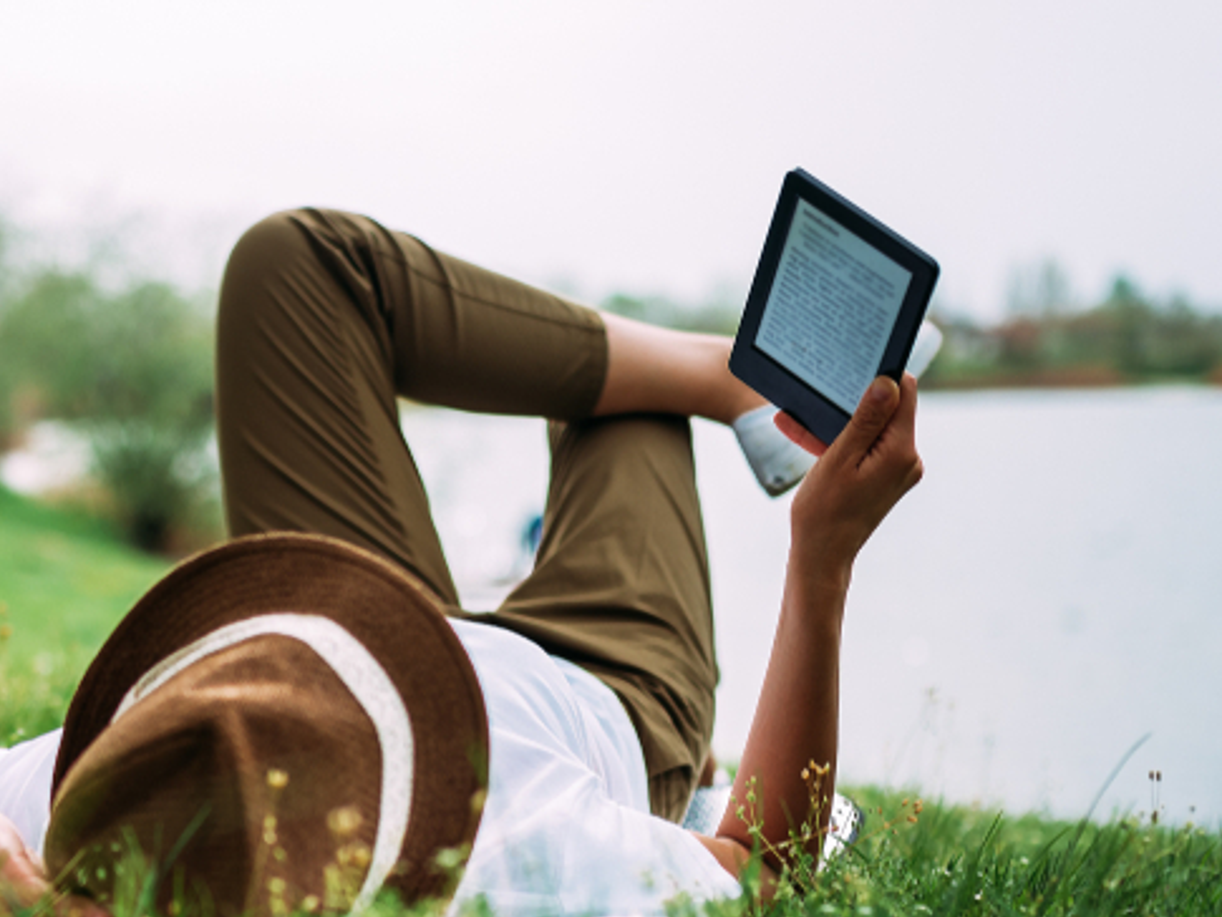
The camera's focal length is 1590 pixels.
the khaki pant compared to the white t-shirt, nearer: white t-shirt
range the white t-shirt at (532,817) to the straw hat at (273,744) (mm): 184
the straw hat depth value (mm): 938
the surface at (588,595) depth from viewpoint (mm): 1314
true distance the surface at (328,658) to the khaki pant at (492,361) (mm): 437
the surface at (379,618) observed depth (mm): 1011
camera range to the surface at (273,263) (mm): 1257
